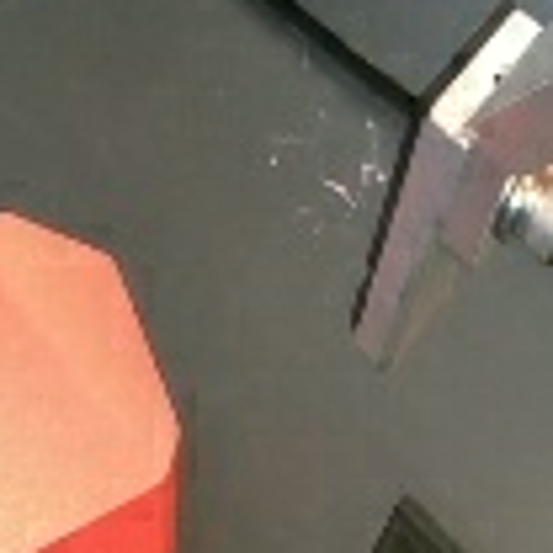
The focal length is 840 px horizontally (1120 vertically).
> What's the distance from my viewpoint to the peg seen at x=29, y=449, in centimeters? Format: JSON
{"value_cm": 14.1}
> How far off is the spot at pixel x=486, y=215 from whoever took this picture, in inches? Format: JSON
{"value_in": 4.5}
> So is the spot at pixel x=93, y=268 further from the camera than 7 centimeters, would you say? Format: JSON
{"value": true}
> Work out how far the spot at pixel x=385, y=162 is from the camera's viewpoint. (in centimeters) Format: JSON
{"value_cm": 32.0}
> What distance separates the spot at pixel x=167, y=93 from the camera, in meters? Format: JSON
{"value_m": 0.324}
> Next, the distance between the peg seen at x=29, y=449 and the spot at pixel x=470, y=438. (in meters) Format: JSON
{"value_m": 0.167}
